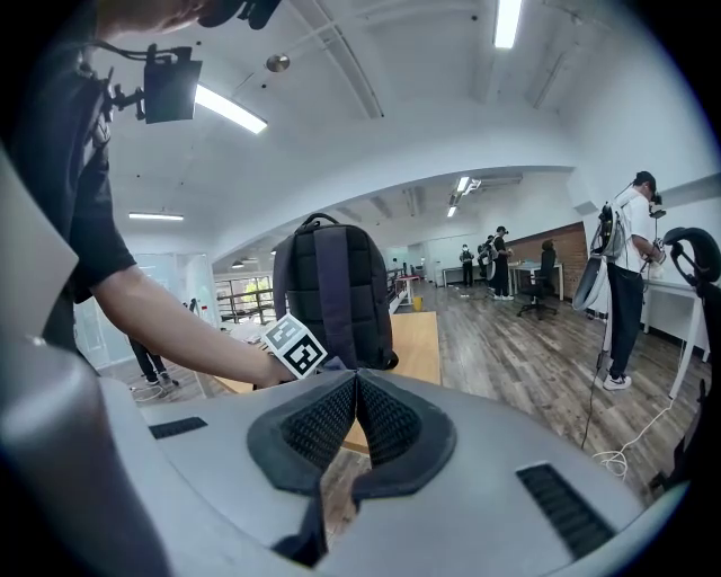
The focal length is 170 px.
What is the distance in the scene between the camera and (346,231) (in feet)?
1.271

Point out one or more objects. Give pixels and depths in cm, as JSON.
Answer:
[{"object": "backpack", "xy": [332, 286], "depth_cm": 38.9}]

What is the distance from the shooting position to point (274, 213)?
9.956 feet

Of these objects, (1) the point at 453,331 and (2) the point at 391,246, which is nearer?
(1) the point at 453,331

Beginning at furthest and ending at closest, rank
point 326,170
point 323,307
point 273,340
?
point 326,170, point 323,307, point 273,340

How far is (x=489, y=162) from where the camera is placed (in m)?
1.589

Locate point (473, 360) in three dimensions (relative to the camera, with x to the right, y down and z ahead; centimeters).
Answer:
(123.7, 79.7, 152.6)

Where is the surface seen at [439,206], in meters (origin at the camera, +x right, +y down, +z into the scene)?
(2.750, -2.622, 5.082)

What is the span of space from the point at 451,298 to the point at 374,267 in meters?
4.633

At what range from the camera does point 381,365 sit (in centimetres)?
41.8

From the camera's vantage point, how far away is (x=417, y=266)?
19.305 ft

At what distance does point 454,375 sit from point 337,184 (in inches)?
116.61

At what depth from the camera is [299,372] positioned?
24.5cm

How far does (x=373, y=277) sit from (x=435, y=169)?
2338 mm

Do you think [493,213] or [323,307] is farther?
[493,213]

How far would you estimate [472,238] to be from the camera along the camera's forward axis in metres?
4.877

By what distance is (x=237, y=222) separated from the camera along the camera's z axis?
351.1cm

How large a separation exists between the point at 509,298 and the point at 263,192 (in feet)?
19.199
